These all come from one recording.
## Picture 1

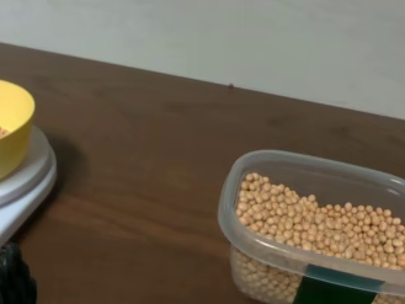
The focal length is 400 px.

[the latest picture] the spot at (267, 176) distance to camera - 32.5 cm
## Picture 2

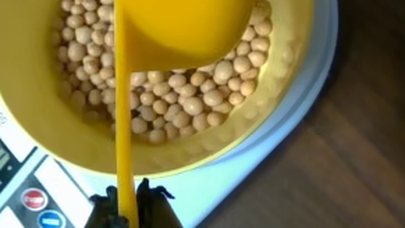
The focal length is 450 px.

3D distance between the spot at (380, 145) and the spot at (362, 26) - 5.4 cm
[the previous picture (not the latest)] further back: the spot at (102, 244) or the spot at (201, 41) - the spot at (201, 41)
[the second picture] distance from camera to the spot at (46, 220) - 21.8 cm
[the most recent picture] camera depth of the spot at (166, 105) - 18.5 cm
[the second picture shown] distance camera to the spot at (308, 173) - 22.2 cm
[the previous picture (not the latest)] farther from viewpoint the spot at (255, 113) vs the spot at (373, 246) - the spot at (255, 113)
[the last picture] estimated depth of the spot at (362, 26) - 22.4 cm
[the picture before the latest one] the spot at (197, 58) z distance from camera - 60.8 cm
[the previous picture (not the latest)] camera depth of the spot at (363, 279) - 23.2 cm
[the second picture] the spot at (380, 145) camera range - 21.9 cm
